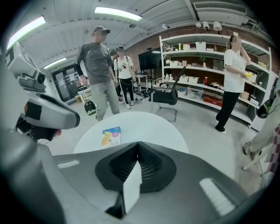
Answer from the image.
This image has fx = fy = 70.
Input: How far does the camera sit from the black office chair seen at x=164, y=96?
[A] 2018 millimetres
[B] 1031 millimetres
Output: [B] 1031 millimetres
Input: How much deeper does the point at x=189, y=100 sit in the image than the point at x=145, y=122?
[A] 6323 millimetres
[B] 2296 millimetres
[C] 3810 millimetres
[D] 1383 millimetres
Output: [D] 1383 millimetres
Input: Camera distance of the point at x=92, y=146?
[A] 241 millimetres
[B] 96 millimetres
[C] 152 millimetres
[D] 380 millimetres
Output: [A] 241 millimetres
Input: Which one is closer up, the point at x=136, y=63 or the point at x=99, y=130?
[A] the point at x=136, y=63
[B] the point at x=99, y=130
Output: [B] the point at x=99, y=130
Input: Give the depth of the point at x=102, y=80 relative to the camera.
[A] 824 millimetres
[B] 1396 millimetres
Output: [A] 824 millimetres
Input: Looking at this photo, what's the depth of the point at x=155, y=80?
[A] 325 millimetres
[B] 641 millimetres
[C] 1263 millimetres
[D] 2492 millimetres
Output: [D] 2492 millimetres
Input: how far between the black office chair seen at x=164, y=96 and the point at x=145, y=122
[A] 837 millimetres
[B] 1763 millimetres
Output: [A] 837 millimetres
